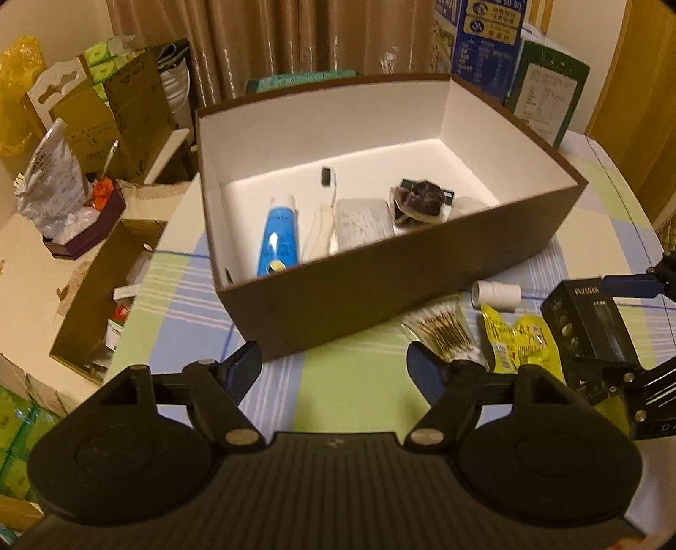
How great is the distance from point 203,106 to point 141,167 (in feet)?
2.083

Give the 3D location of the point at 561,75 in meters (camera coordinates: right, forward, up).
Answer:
(0.332, 0.306, 0.286)

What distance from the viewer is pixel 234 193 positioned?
36.8cm

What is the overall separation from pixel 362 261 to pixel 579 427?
14.3 centimetres

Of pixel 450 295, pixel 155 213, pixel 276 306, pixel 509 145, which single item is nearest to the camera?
pixel 276 306

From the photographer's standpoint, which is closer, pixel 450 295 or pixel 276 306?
pixel 276 306

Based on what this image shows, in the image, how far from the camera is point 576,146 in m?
0.485

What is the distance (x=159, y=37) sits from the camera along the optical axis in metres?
1.067

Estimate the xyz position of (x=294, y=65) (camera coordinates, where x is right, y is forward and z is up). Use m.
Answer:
(-0.183, 1.156, 0.887)

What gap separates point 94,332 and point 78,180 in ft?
1.729

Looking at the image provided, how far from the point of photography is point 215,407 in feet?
0.233

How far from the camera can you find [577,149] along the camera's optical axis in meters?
0.476

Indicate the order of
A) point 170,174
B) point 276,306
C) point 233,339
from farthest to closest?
1. point 170,174
2. point 233,339
3. point 276,306

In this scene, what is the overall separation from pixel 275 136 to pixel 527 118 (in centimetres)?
38.3

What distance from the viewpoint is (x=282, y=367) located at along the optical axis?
9.88 inches

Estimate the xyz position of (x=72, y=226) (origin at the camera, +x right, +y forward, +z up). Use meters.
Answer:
(-0.724, 0.633, 0.116)

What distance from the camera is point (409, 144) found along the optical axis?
431 millimetres

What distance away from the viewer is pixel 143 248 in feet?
2.050

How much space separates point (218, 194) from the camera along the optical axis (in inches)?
12.47

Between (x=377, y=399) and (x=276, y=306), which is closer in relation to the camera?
(x=276, y=306)

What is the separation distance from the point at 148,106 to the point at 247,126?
90.2cm

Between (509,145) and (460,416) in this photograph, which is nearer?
(460,416)

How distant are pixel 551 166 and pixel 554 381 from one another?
0.290m
